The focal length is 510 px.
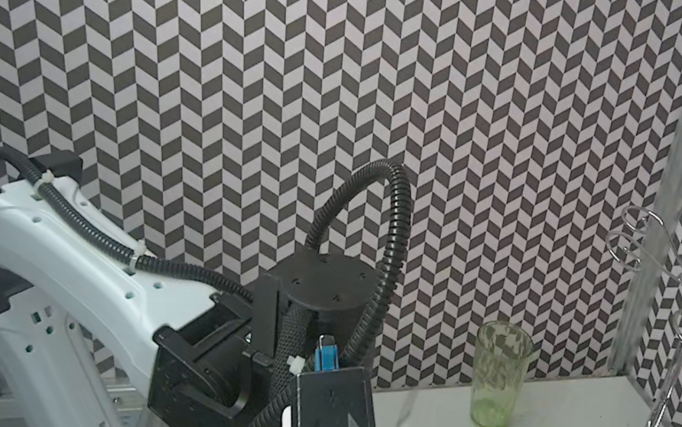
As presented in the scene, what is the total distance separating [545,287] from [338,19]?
0.54 m

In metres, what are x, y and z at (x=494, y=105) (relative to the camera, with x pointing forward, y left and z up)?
(0.718, -0.228, 0.147)

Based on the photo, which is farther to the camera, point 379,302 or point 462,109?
point 462,109

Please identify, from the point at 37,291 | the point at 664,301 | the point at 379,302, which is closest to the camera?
the point at 379,302

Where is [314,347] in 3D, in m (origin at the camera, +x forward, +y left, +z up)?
(0.272, 0.011, -0.063)

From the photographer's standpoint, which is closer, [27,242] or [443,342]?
[27,242]

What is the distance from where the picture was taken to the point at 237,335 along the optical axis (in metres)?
0.32

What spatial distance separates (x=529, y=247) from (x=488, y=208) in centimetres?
10.2

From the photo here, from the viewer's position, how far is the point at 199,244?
29.74 inches

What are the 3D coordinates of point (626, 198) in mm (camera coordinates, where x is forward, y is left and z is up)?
(801, -474, 24)

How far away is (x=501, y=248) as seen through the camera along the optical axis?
815 millimetres

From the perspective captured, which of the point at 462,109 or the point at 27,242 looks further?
the point at 462,109

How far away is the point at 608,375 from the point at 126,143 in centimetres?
88.3

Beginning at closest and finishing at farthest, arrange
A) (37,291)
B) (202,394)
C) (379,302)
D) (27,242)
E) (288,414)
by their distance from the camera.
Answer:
(288,414)
(379,302)
(202,394)
(27,242)
(37,291)

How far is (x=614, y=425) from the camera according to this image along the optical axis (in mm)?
837

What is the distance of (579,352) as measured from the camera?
2.996ft

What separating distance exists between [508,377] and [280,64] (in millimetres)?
522

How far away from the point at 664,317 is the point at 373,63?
2.018 feet

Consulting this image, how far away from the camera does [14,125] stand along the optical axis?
0.67 m

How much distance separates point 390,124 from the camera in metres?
0.71

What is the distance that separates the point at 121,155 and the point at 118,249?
14.35 inches

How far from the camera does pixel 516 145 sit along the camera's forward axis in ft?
2.45

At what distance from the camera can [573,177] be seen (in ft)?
2.55
